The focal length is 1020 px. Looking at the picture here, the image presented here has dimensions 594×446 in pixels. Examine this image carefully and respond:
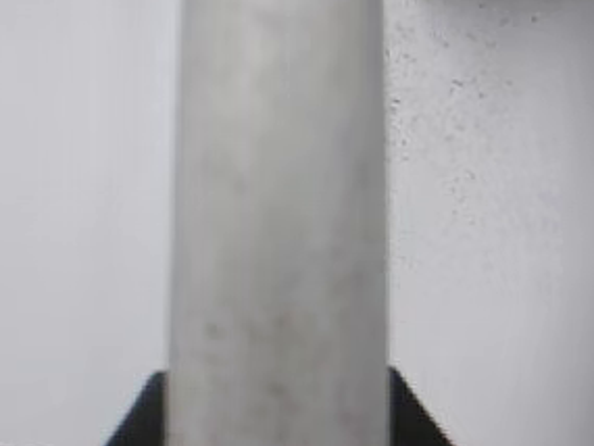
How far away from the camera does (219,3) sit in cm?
8.3

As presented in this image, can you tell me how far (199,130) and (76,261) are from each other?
247 millimetres

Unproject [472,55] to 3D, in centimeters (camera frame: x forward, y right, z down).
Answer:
(29.5, 5.0, -4.8)

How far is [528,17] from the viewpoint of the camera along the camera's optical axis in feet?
0.957

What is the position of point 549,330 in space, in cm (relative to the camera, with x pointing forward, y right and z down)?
(29.4, 7.2, 3.1)

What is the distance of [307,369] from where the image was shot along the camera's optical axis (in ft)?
0.274

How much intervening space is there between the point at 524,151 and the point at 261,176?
0.222 meters

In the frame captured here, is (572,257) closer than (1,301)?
Yes

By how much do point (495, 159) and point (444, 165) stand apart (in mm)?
14

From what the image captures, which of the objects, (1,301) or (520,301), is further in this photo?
(1,301)

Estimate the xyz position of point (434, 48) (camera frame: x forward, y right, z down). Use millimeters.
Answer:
(297, 40, -50)

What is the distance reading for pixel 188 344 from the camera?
0.087m

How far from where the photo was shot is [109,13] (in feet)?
1.040

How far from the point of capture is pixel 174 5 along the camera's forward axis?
0.313 metres

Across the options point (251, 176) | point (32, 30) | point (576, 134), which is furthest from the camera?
point (32, 30)

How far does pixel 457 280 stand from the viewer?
0.979 ft

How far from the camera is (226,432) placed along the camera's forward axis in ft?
0.277

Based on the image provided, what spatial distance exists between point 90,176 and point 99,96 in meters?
0.025

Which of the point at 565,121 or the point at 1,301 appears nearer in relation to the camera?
the point at 565,121

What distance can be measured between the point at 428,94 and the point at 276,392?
8.82 inches

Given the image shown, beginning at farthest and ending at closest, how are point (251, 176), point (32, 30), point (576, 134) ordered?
point (32, 30), point (576, 134), point (251, 176)

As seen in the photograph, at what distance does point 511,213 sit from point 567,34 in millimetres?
53

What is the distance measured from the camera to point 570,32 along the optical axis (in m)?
0.289
